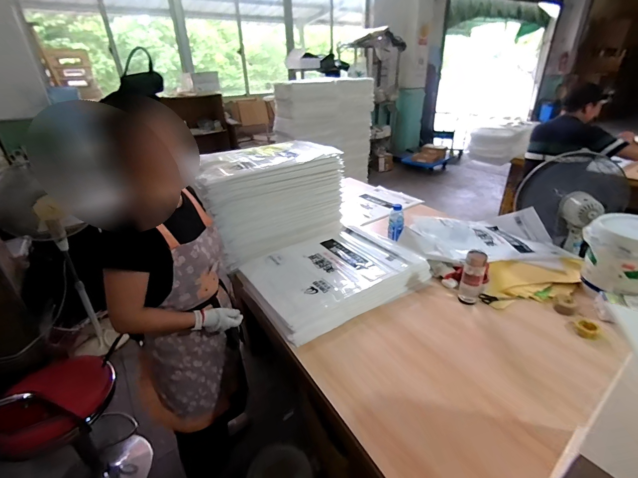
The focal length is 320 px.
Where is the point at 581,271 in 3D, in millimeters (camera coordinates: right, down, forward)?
(965, 121, 1161)

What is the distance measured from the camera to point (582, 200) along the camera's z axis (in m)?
1.300

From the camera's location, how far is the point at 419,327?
103.4 cm

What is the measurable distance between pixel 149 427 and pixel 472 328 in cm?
158.2

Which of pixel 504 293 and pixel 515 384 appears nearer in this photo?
pixel 515 384

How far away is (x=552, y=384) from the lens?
810 millimetres

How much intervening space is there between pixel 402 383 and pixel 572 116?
2.116 m

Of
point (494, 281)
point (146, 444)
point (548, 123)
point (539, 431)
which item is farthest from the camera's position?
point (548, 123)

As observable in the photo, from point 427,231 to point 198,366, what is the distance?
1082 millimetres

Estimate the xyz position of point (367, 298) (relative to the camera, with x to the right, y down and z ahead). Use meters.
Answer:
(0.169, 0.208, 1.106)

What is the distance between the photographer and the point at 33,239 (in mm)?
1979

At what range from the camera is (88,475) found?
1.385 m

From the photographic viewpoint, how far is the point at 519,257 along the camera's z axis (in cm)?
127.9

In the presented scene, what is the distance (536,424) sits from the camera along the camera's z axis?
2.370ft

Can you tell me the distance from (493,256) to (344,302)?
0.678 metres

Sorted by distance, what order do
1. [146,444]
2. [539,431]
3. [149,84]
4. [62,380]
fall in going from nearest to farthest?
[539,431] → [149,84] → [62,380] → [146,444]

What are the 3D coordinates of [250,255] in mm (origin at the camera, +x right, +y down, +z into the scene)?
(-300, 74, 1394)

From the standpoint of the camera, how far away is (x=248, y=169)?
1200 millimetres

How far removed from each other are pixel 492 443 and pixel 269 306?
69.3 centimetres

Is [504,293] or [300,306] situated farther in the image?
[504,293]

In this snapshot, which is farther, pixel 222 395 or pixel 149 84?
pixel 222 395

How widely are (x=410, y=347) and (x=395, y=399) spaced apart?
0.198 metres

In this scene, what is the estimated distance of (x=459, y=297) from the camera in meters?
1.127
